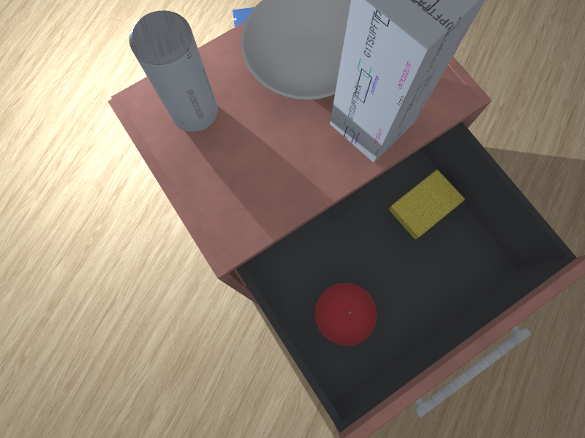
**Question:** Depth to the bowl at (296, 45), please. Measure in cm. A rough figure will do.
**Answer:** 50 cm

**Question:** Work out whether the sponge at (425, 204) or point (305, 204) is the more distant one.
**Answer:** The sponge at (425, 204)

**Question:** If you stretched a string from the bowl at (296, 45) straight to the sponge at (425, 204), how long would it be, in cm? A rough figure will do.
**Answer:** 27 cm

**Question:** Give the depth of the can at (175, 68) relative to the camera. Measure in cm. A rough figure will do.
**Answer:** 36 cm

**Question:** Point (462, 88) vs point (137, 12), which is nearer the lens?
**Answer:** Point (462, 88)

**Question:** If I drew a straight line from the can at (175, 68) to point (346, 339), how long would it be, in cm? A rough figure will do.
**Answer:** 35 cm

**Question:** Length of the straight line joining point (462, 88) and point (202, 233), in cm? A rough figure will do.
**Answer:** 34 cm

